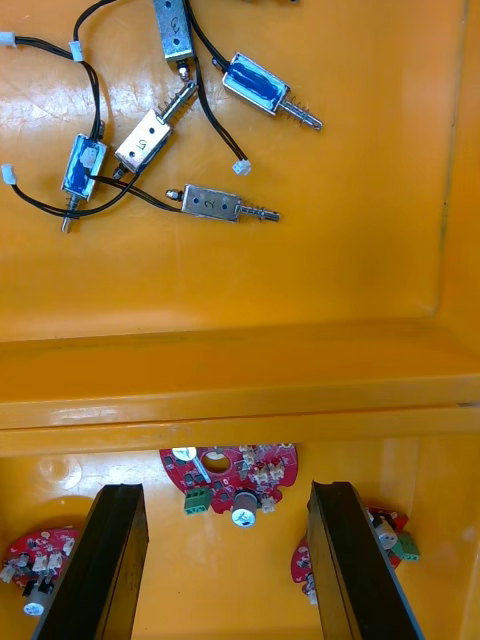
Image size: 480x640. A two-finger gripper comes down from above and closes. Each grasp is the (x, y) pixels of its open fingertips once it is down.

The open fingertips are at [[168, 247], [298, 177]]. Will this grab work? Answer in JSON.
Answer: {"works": false, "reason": "slips"}

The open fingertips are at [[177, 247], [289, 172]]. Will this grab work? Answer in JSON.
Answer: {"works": false, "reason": "blocked"}

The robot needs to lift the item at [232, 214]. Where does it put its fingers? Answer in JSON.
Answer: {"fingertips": [[150, 208], [314, 203]]}

